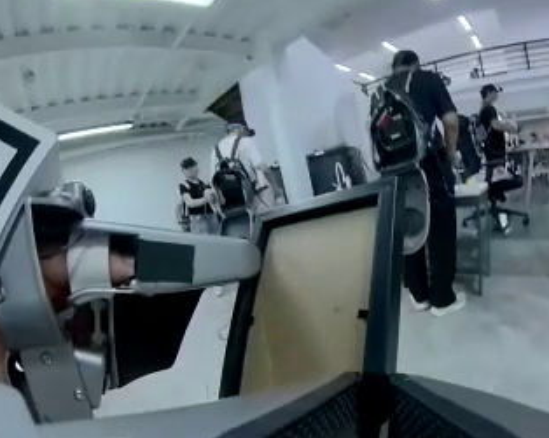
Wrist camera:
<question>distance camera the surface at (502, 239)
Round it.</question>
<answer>Around 157 centimeters</answer>
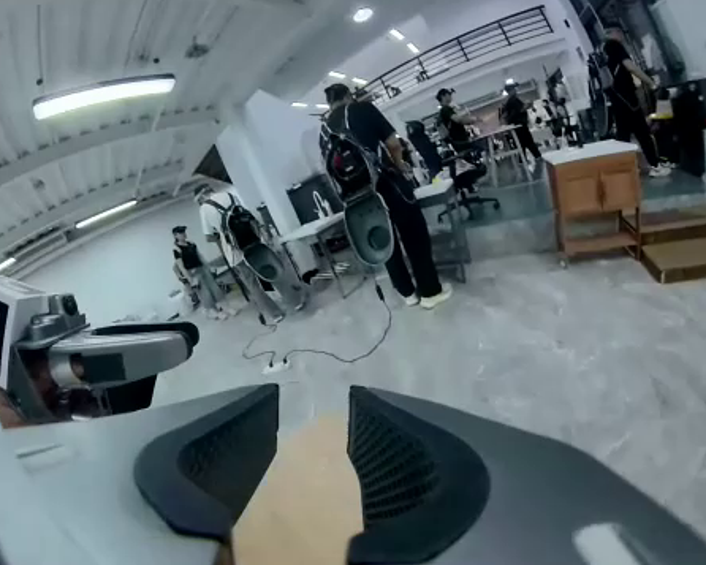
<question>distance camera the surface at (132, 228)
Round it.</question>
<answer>Around 367 centimeters</answer>
